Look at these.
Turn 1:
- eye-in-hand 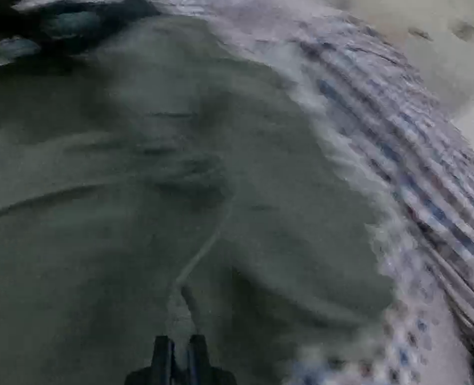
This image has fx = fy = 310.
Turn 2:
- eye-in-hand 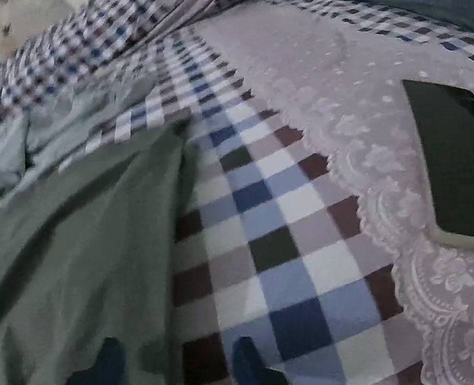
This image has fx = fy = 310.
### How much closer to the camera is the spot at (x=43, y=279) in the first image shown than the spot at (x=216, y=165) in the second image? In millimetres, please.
111 millimetres

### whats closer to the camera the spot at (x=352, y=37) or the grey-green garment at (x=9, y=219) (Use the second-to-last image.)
the grey-green garment at (x=9, y=219)

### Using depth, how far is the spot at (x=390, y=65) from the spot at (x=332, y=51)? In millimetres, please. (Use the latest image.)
128 millimetres

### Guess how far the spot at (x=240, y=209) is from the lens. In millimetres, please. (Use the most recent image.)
199 millimetres

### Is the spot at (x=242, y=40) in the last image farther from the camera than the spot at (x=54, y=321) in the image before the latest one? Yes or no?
yes

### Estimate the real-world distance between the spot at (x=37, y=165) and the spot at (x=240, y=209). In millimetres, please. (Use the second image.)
414 millimetres

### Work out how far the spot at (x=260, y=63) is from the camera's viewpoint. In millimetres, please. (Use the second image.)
417 millimetres

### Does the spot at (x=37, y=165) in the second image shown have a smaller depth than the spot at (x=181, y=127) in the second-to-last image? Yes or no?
no

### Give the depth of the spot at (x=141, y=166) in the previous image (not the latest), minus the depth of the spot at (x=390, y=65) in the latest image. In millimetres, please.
-63 millimetres

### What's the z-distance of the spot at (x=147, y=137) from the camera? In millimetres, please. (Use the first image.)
228 millimetres

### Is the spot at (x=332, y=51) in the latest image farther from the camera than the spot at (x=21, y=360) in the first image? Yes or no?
yes

